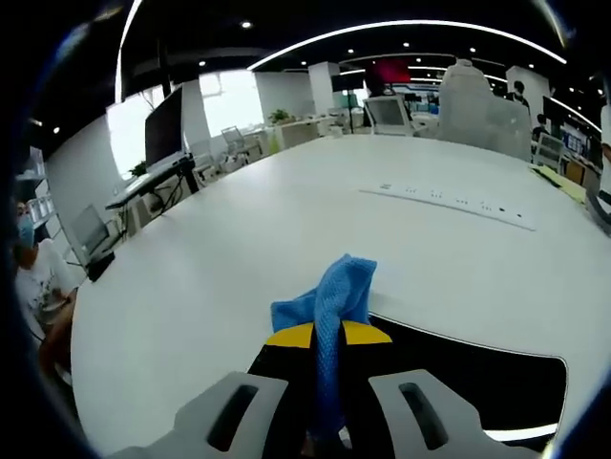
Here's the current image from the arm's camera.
does point (168,254) sit closer to the lens than point (321,349) does
(yes/no)
Answer:
No.
Checking: how far is point (214,117) from my camera right now?
Answer:
Roughly 3631 millimetres.
Distance of point (452,337) from camera < 200 millimetres? (yes/no)
Answer:
Yes.
